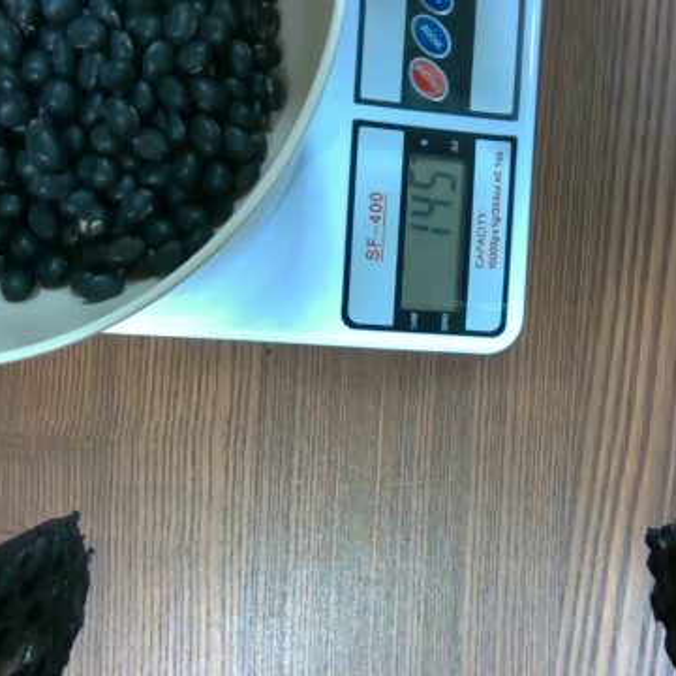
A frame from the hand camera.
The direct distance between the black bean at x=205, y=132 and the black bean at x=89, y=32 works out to 3.8 centimeters.
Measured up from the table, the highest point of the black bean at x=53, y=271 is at 4.8 centimeters.
